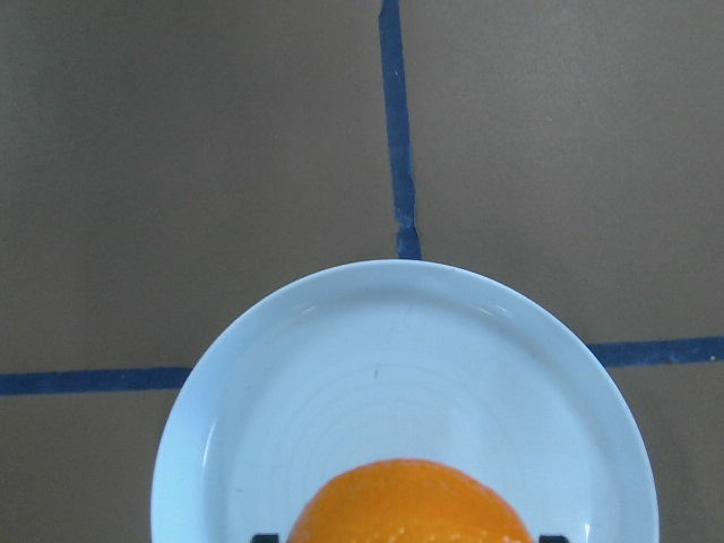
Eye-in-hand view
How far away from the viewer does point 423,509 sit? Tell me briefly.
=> Roughly 17.9 cm.
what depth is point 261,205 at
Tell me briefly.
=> Approximately 23.5 cm.
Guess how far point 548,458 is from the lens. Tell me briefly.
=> It's about 20.7 cm away.
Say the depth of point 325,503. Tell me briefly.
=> It's 19.4 cm away.
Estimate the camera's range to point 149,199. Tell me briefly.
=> It's 24.0 cm away.
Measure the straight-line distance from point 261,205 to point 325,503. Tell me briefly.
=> They're about 12.7 cm apart.
